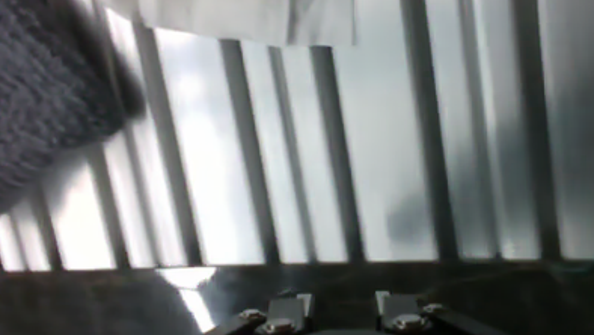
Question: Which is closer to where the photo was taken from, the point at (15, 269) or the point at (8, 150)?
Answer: The point at (8, 150).

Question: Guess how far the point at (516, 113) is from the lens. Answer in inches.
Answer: 9.7 inches.

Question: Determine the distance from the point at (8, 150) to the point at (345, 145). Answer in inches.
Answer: 5.5 inches.

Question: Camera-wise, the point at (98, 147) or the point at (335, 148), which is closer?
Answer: The point at (335, 148).

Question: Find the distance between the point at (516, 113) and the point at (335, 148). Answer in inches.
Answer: 2.9 inches.

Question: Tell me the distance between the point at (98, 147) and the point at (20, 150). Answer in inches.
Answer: 1.5 inches.

